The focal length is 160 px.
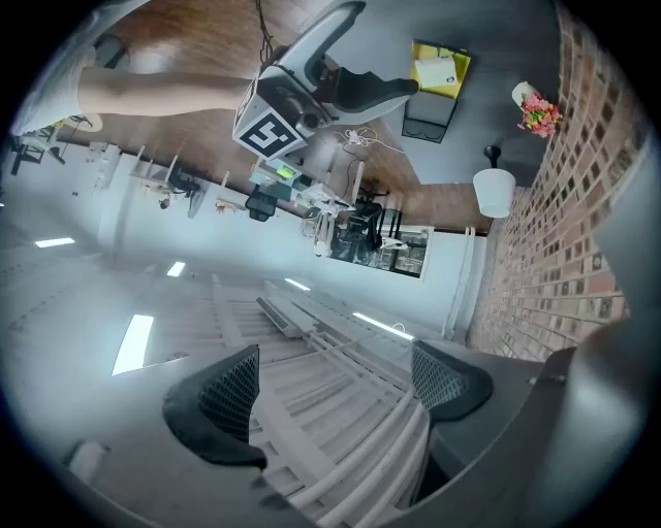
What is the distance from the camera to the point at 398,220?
11.596ft

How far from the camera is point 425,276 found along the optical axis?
11.526ft

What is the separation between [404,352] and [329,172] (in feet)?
12.391

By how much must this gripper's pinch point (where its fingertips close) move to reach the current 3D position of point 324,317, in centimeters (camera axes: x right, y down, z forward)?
(-21.6, 107.3, 314.8)

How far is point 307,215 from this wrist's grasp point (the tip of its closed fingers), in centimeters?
217.1

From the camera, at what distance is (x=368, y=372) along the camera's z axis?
1.676 metres

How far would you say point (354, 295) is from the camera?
15.345 feet

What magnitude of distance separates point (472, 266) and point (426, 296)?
1.303 metres

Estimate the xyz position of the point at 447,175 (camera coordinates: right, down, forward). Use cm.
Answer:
(77.9, -61.8, 84.3)

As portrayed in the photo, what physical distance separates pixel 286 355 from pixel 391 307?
2888 mm

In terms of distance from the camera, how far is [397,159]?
172.5 centimetres

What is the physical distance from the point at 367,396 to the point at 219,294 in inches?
125.50

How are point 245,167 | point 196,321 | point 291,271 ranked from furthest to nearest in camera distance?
point 291,271 → point 245,167 → point 196,321

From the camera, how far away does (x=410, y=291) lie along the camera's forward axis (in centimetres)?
366.9

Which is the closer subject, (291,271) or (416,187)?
(416,187)

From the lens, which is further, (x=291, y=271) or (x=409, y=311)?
(x=291, y=271)

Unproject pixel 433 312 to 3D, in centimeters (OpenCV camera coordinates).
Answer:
(229.1, 111.3, 317.6)

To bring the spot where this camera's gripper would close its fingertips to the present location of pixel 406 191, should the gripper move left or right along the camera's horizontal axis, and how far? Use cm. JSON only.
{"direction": "right", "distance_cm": 125.8}

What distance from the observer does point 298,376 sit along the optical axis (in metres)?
1.646

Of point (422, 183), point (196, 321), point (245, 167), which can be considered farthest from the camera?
point (245, 167)

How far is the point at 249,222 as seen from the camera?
411.7cm

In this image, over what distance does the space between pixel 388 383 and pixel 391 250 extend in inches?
140.66

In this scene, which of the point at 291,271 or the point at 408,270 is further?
the point at 291,271

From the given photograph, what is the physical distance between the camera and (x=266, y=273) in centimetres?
483.2

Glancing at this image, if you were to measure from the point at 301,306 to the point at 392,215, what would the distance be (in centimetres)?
312.6

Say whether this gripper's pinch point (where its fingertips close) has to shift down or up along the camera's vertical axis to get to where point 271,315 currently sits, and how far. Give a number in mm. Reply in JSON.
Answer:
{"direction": "down", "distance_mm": 833}

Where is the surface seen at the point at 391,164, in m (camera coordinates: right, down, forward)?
(0.796, -1.403, 1.864)
